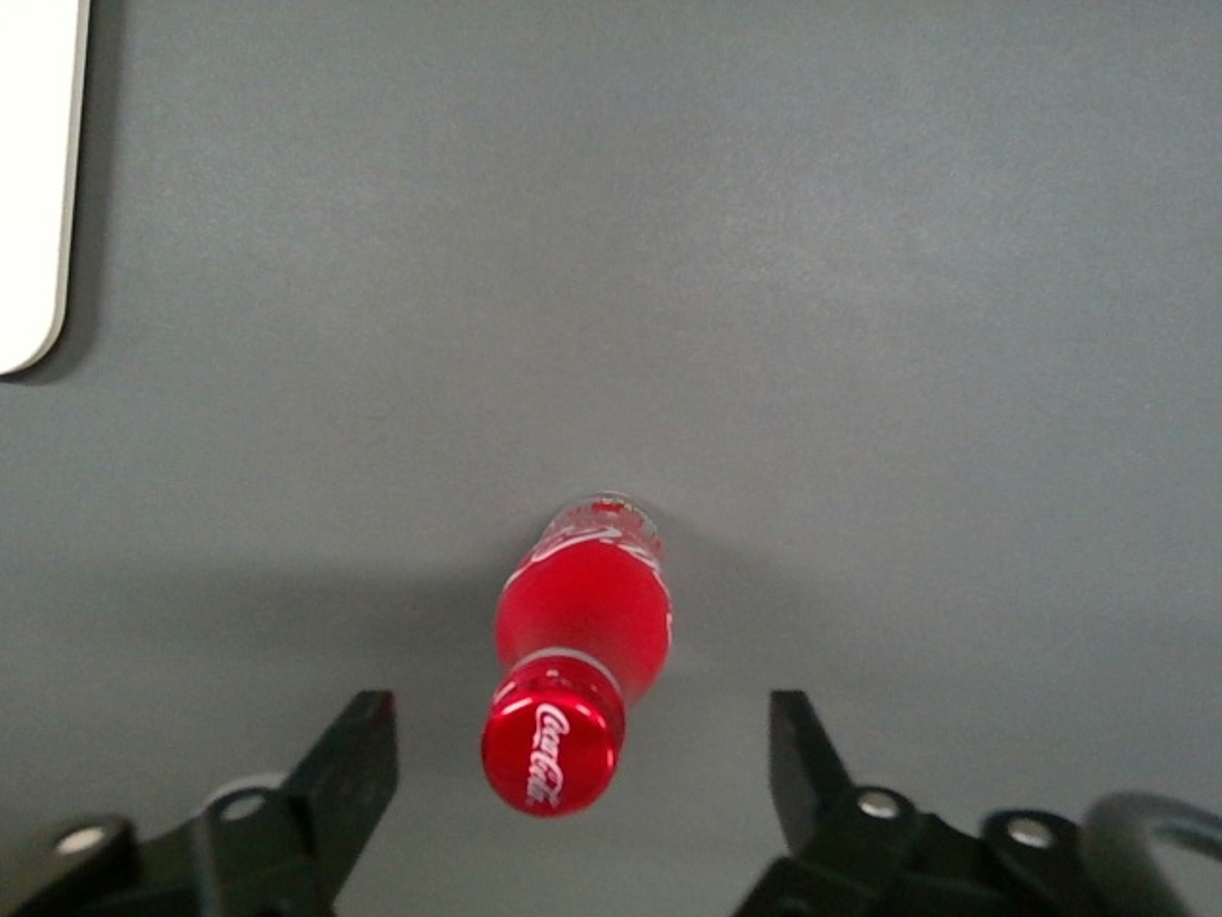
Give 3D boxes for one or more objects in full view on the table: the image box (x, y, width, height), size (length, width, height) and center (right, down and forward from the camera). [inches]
- red Coca-Cola bottle: [481, 493, 189, 323], [1.7, 1.4, 7.4], [-0.2, 1.5, 8.9] in

